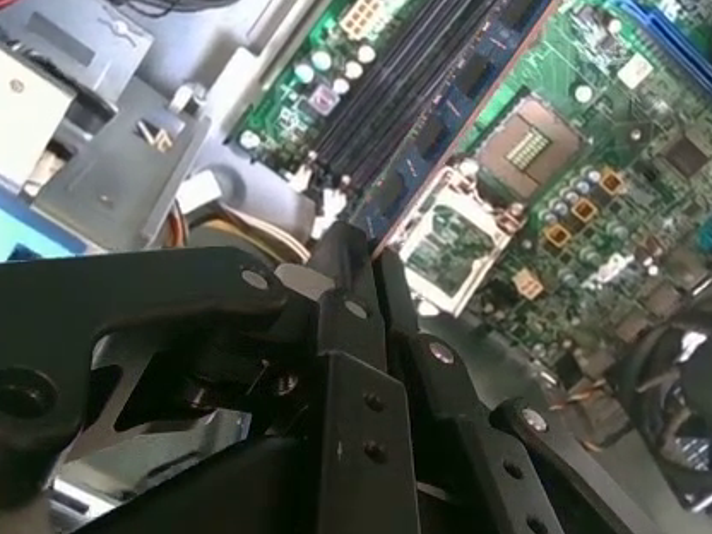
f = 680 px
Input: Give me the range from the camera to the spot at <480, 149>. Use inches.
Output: Approximately 13 inches.
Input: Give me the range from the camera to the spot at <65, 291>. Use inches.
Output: Approximately 3 inches.
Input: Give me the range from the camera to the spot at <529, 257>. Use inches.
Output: Approximately 15 inches.
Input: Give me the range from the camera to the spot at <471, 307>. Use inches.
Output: Approximately 15 inches.
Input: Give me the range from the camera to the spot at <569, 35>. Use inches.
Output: Approximately 12 inches.
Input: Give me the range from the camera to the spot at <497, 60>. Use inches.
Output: Approximately 6 inches.
